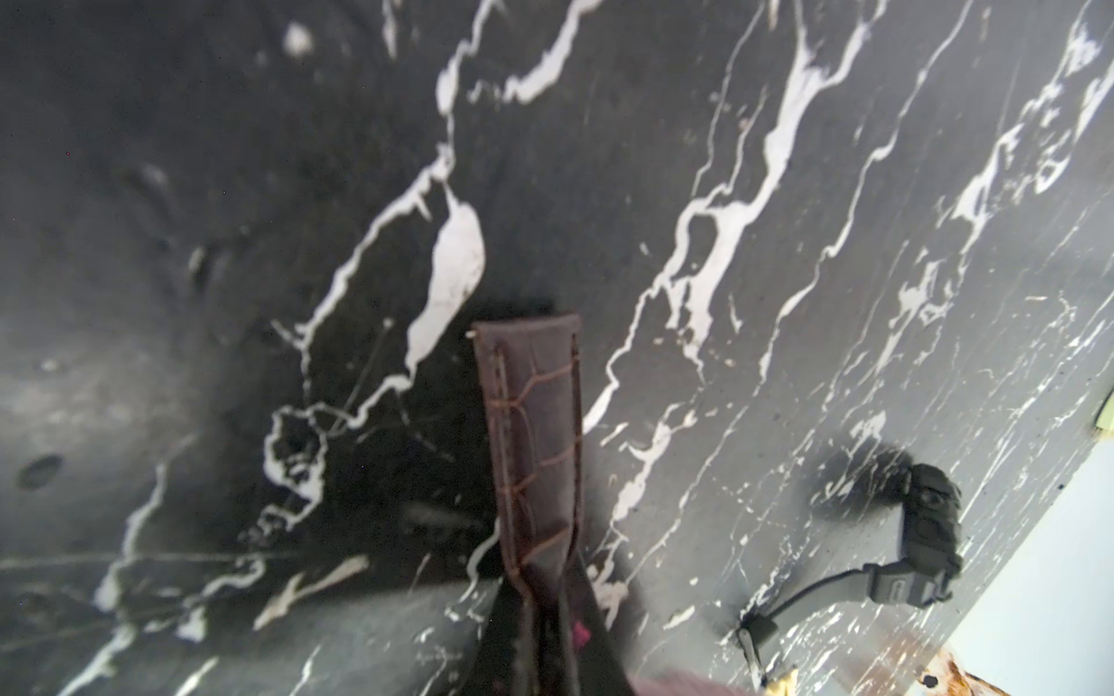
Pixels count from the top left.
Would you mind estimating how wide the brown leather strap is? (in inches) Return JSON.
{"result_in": 0.7}
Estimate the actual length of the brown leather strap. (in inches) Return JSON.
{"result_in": 2.1}
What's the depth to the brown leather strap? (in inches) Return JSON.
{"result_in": 3.0}
